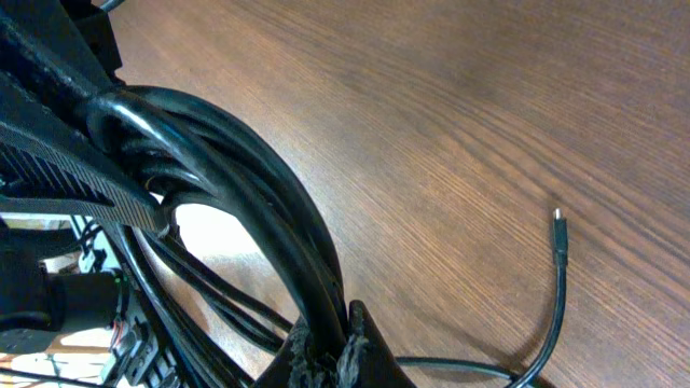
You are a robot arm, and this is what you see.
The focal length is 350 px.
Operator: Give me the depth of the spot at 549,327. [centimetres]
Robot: The scene depth at the spot at 549,327 is 21.2 cm.
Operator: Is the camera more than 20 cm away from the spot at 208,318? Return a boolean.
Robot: true
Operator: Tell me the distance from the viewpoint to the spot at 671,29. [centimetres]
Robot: The camera is separated from the spot at 671,29 by 20.0 cm.
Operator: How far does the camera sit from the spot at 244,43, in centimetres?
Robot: The range from the camera to the spot at 244,43 is 39.3 cm.
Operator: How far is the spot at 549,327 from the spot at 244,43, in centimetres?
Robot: Straight-line distance, the spot at 549,327 to the spot at 244,43: 39.0 cm.
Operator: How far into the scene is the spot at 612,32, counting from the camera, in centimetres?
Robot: Along the camera's viewing axis, the spot at 612,32 is 21.4 cm out.
